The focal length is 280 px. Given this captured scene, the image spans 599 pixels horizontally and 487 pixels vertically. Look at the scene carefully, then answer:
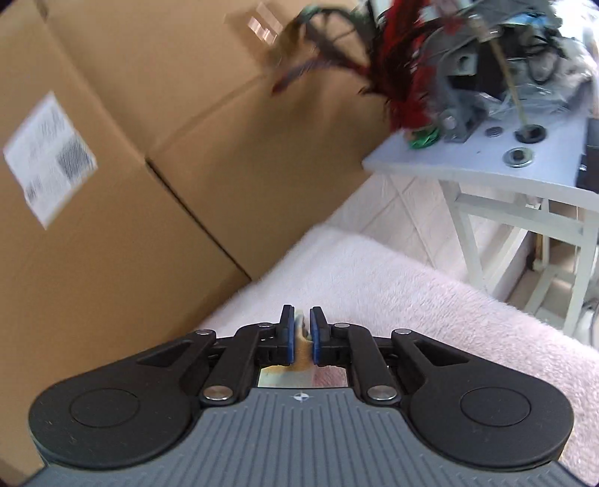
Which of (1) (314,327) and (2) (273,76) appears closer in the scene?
(1) (314,327)

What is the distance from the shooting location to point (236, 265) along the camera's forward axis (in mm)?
262

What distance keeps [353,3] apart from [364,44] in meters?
0.098

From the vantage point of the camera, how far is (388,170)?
26.7 centimetres

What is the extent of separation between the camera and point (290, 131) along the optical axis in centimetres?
24.9

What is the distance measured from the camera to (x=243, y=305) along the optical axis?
0.235 meters

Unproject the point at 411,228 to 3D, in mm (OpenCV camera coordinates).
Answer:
(157, -20, 386)

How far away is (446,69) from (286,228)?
21.3 centimetres

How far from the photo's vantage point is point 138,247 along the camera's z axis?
0.694ft

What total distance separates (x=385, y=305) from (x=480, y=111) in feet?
0.630

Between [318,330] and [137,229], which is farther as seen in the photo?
[137,229]

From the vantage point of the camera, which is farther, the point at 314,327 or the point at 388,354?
the point at 314,327

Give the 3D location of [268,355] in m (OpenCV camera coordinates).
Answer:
(-0.010, 0.035, 0.081)

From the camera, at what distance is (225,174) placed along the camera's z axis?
23.2 centimetres

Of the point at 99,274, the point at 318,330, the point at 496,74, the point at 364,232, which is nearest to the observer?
the point at 318,330

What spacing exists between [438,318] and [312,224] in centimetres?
18.2

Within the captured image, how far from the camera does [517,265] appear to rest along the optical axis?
599mm

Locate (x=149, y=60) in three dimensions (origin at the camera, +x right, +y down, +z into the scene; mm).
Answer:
(-128, -151, 172)

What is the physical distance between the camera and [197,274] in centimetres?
24.7

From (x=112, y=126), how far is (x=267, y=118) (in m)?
0.136

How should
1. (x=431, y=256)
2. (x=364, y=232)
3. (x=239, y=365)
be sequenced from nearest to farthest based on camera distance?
(x=239, y=365), (x=364, y=232), (x=431, y=256)

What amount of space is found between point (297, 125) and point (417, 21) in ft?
0.484

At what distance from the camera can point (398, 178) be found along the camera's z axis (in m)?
0.349
